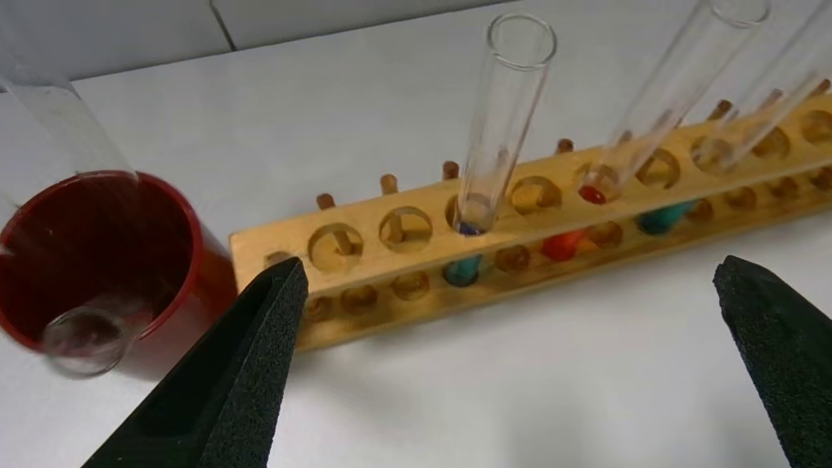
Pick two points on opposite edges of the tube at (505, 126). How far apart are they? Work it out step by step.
Actual size ~ 1.7 cm
Endpoints: (471, 120), (527, 130)
Size in the image = sqrt((527 - 471)**2 + (130 - 120)**2) = 57 px
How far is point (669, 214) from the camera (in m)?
0.279
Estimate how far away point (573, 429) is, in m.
0.284
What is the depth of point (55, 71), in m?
0.331
